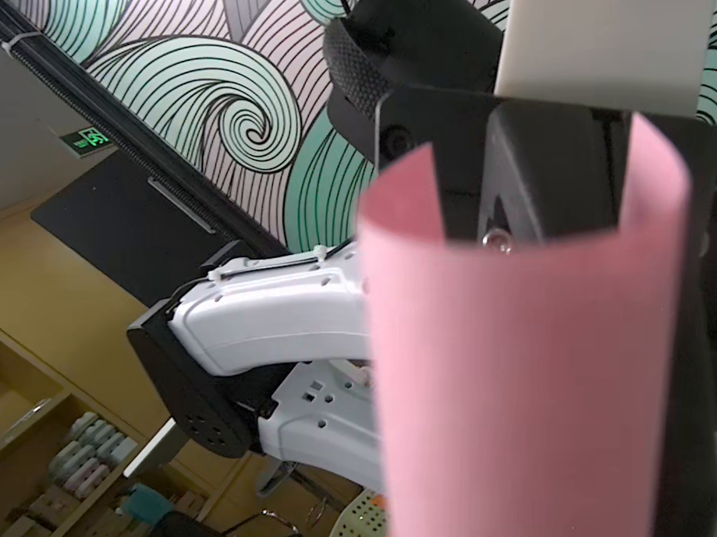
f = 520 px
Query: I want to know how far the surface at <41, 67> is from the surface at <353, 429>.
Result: approx. 61.0 cm
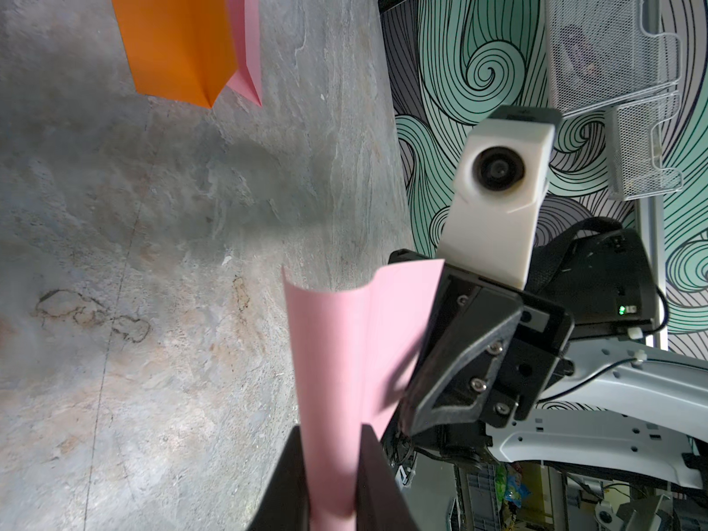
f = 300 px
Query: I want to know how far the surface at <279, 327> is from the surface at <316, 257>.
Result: approx. 10.0 cm
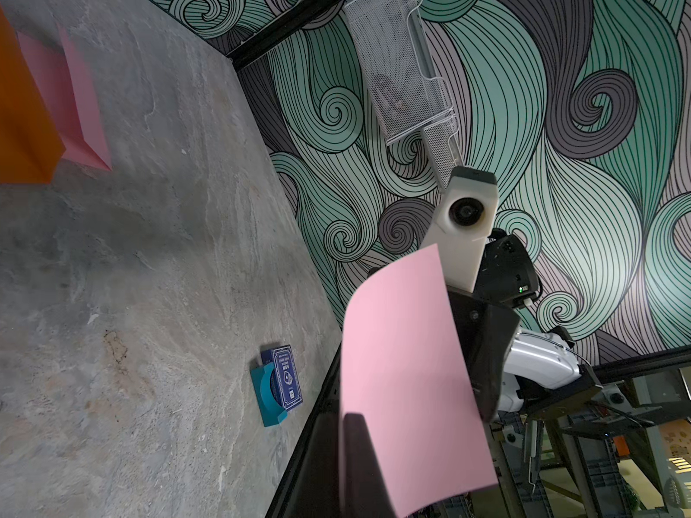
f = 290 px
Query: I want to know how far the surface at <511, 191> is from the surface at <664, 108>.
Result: approx. 31.0 cm
